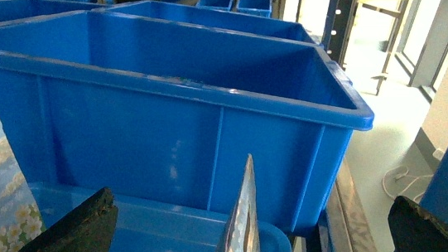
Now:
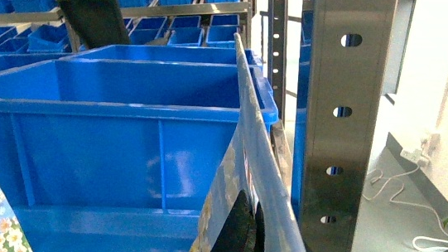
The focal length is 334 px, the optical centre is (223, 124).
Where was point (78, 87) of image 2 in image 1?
[109, 45]
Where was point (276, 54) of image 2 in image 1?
[333, 33]
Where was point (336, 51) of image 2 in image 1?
out of view
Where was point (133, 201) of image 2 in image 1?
[172, 195]
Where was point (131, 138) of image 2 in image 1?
[181, 124]
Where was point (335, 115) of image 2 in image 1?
out of view
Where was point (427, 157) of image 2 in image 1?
out of view
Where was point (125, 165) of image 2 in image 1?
[169, 154]
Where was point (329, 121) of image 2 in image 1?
out of view
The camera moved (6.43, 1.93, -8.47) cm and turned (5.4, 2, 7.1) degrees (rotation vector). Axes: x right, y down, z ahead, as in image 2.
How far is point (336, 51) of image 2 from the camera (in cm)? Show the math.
Same point in image 1: out of view, so can't triangulate
Depth by eye ≈ 21.4 cm
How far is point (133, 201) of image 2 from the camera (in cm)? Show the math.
Same point in image 1: (172, 195)
Lens distortion: small
Corrected for the turn = (172, 195) rotated by (-5.4, -2, -7.1) degrees = (170, 236)
Parallax in x = 170 − 133 = 37 px
Pixels from centre = 170 − 223 = -53 px
Depth = (focal length × move right − pixels from centre × move ahead) ÷ parallax = (334 × 6.43 − (-53) × (-8.47)) ÷ 37 = (2147.62 − 448.91) ÷ 37 = 1698.71 ÷ 37 = 45.9 cm
